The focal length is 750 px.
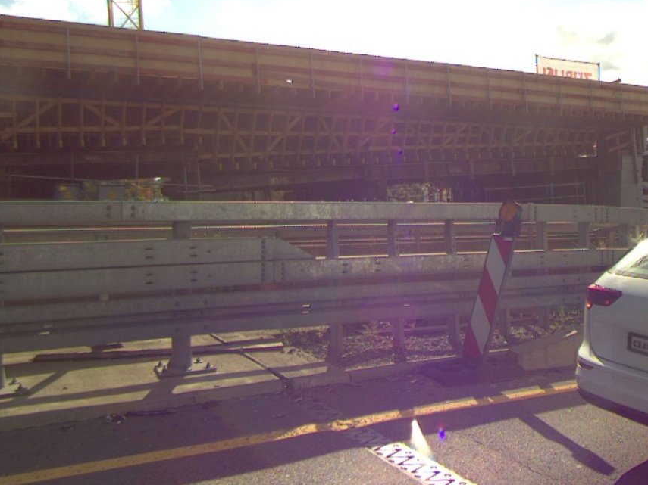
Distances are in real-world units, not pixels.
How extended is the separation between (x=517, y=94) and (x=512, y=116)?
6.87ft

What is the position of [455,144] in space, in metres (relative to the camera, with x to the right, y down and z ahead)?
(5.40, -3.85, 29.93)

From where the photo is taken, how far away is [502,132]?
32.7m

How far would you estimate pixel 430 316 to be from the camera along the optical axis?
7931 mm

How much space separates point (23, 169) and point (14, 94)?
212 cm

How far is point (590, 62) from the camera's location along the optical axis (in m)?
29.6

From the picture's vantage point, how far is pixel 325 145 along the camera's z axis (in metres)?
27.1

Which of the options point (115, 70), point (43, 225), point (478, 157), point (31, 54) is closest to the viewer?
point (43, 225)

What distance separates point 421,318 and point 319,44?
17586 mm

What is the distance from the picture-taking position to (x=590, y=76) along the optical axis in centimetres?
2955

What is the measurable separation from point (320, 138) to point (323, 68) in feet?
17.4

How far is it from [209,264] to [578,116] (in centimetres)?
2780

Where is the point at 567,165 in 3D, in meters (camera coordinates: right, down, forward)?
(11.44, -3.46, 33.89)

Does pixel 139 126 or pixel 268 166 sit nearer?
pixel 139 126

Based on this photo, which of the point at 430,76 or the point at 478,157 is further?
the point at 478,157

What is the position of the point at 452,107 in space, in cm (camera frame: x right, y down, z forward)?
(492, -493, 2789)

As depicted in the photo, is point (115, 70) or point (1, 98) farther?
point (1, 98)

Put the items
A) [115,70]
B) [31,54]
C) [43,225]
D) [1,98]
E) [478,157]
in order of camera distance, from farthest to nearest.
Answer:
[478,157] → [1,98] → [115,70] → [31,54] → [43,225]

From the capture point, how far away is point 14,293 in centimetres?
541

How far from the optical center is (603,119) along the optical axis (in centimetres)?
3166

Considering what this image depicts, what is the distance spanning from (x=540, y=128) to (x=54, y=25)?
68.7 ft

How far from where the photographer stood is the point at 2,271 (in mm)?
5319

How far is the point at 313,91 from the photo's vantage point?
24.9 metres
